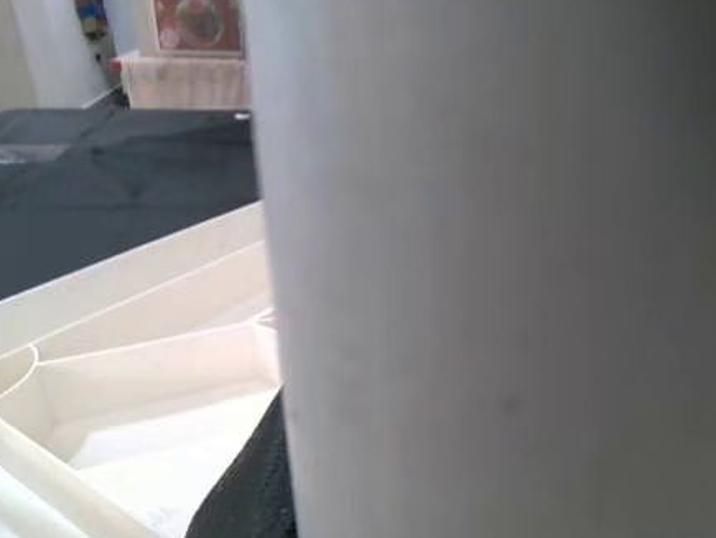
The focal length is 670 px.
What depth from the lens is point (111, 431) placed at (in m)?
0.244

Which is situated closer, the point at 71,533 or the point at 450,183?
the point at 450,183

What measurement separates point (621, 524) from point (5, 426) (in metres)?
0.222

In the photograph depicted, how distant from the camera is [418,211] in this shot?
51 millimetres

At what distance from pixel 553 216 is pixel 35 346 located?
0.252 metres

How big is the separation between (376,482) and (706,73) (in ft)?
0.141

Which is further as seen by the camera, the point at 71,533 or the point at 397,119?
the point at 71,533

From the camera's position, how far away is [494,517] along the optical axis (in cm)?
5.7

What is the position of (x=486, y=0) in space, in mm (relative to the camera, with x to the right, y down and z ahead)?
(9, -18, 45)

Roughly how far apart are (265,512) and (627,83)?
51mm

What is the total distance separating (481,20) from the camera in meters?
0.045

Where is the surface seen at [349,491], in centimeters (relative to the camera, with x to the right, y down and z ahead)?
(-0.1, 2.1, 6.2)

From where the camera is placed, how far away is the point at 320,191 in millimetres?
57

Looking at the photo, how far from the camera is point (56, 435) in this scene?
0.796ft

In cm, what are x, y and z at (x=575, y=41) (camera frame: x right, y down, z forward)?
(1.5, -1.5, 4.4)

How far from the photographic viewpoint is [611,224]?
0.153 ft

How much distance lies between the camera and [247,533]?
0.214 ft

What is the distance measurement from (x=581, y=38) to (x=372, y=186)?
0.019m

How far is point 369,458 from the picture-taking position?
60 millimetres

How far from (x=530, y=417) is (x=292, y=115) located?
32mm
